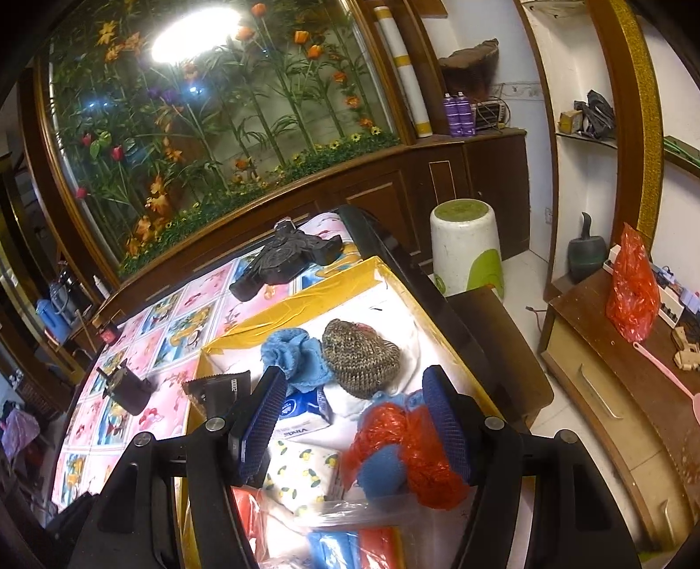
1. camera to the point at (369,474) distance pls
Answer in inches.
~5.0 inches
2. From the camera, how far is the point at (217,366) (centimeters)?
~28.9 centimeters
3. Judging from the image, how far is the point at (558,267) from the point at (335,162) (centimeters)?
~113.3 centimeters
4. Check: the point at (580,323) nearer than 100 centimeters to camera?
Yes
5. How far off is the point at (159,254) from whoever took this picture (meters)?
~1.179 meters
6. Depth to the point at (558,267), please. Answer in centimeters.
~97.4 centimeters
